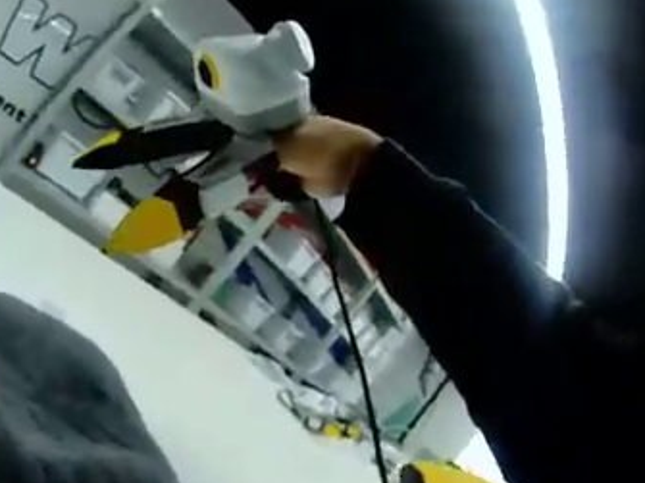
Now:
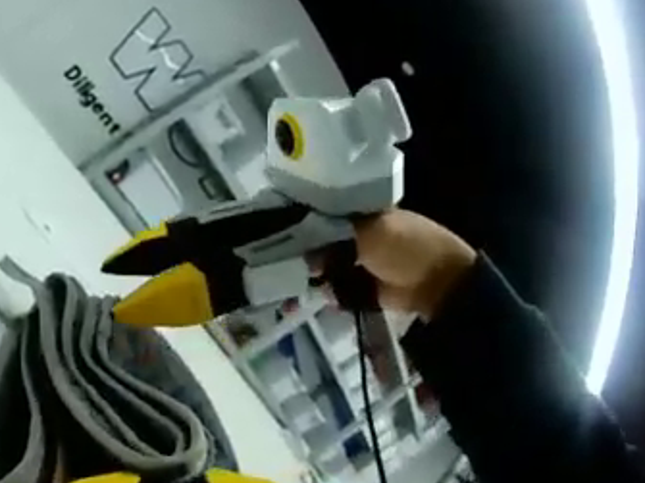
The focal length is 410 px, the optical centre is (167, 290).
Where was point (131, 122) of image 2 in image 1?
[34, 104]
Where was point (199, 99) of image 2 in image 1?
[92, 63]
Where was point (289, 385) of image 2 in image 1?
[259, 311]
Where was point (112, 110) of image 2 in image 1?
[13, 99]
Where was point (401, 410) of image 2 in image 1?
[375, 306]
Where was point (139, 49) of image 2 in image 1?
[23, 32]
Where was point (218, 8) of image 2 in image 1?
out of view
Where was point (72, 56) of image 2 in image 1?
out of view
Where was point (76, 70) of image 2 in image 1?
out of view
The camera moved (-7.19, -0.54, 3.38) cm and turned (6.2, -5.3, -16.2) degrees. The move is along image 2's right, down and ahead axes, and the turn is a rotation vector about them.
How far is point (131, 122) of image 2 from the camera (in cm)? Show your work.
Match in image 1: (34, 104)
Lens distortion: too large to triangulate
Depth by eye: about 251.2 cm
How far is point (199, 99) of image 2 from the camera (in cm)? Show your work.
Match in image 1: (92, 63)
Lens distortion: too large to triangulate
Depth by eye: about 192.7 cm
